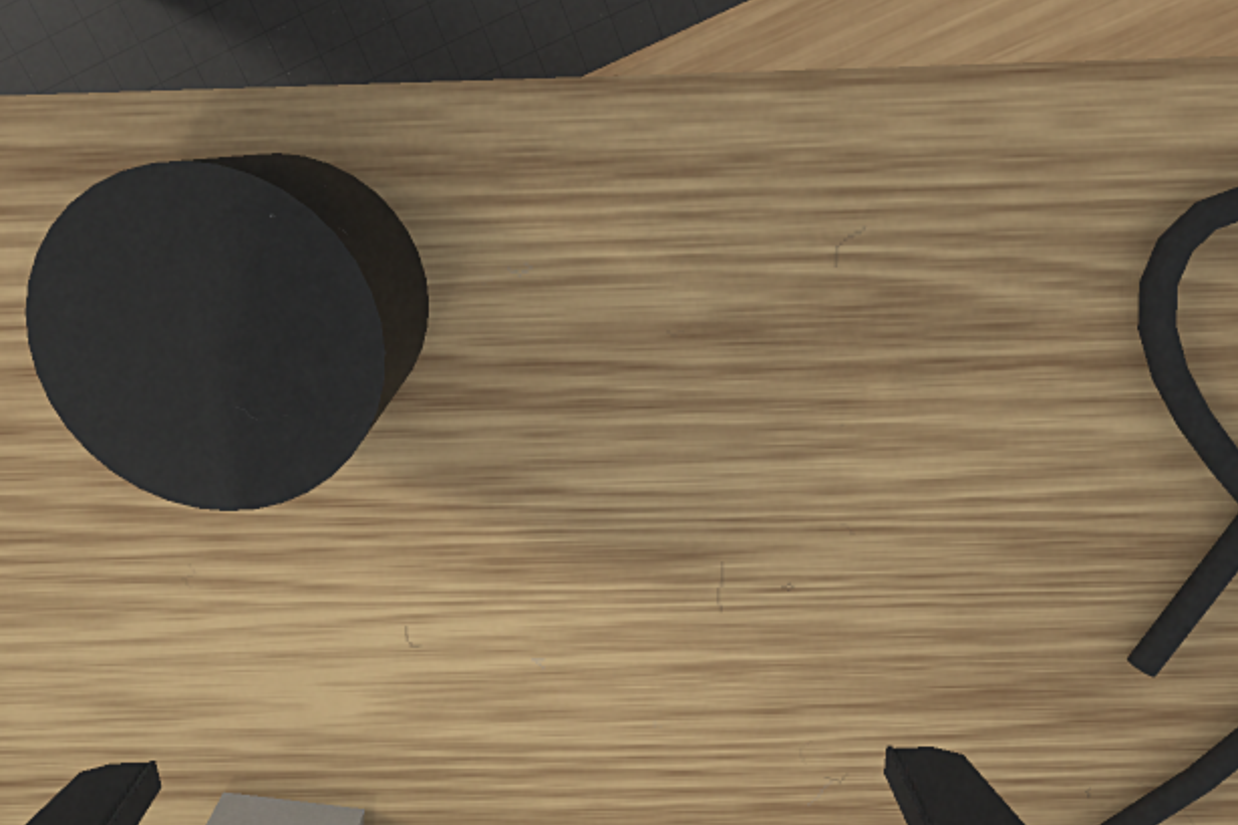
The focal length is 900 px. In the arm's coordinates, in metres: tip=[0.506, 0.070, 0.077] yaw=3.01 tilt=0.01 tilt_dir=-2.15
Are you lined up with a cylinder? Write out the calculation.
Cylinder: at (226, 324)
Where the gripper would land: (544, 515)
Error right in the image ≈ -0.041 m
Error up in the image ≈ 0.047 m
Image right, in the arm's axes = (cos(yaw), sin(yaw)) = (cos(3.01), sin(3.01)) = (-0.991, 0.131)
Image up, in the arm's axes = (-sin(yaw), cos(yaw)) = (-0.131, -0.991)
Move = error right · image right + error up · image up = -0.041 · (-0.991, 0.131) + 0.047 · (-0.131, -0.991) = (0.034, -0.052) m
New position = tip + move = (0.506, 0.070) + (0.034, -0.052) = (0.540, 0.018) m
Length of the move = √(0.034² + (-0.052)²) = 0.062 m
Lined up (within 0.02 m)? 0.062 ≥ 0.02, so no
